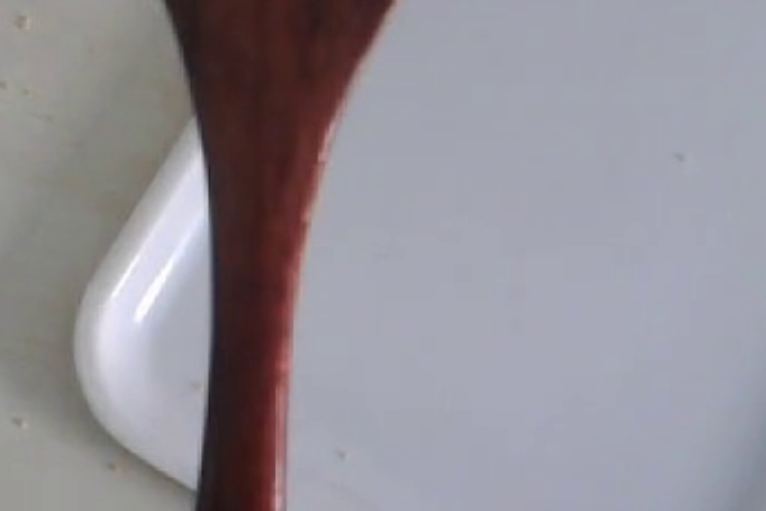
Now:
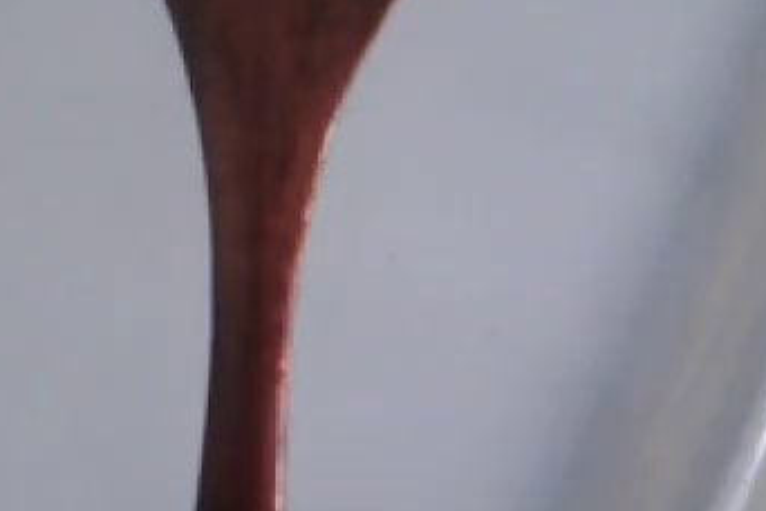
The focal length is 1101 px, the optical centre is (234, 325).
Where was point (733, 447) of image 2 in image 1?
out of view
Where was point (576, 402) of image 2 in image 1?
[756, 429]
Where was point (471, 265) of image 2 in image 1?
[690, 327]
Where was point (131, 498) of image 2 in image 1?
[459, 438]
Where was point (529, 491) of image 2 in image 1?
[724, 485]
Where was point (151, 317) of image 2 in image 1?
[487, 322]
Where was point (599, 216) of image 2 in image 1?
out of view
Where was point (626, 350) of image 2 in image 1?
out of view
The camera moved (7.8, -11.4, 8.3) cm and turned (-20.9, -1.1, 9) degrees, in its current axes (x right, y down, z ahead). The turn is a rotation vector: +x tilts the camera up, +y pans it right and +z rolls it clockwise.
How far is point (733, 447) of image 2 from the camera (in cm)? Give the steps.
Same point in image 1: out of view, so can't triangulate
Depth by eye ≈ 19.4 cm
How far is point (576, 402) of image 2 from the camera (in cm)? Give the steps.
Same point in image 1: (756, 429)
Lens distortion: small
Without the rotation = (756, 429) rotated by (20.9, 1.1, -9) degrees = (785, -72)
Disparity in y = -72 - 402 = -474 px
Pixels from centre = -72 - 325 = -397 px
Depth = (focal length * move down - pixels from centre * move ahead) / disparity = (1101 * (-11.4) - (-397) * 8.3) / (-474) = (-12551.4 - (-3295.1)) / (-474) = -9256.3 / (-474) = 19.5 cm
